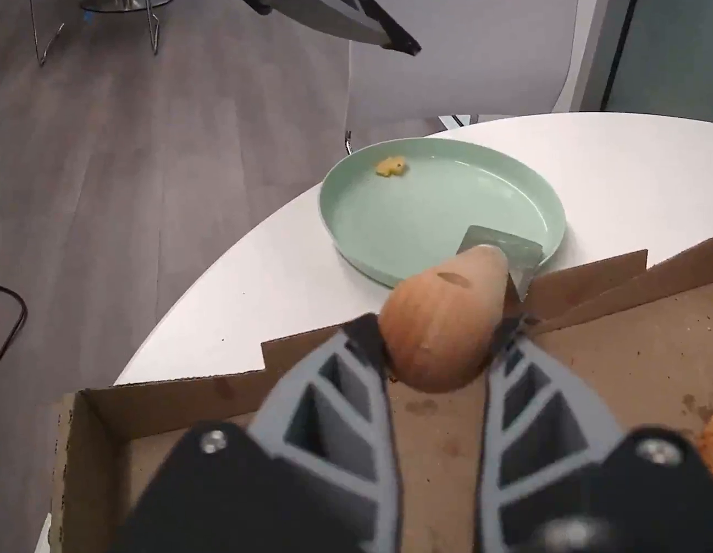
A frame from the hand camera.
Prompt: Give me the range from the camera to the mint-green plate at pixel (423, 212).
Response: ~41.1 cm

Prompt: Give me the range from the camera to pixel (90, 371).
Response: ~123.0 cm

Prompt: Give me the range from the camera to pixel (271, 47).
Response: ~266.3 cm

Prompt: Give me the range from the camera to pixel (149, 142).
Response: ~195.0 cm

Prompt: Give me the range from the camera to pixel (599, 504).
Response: ~6.5 cm

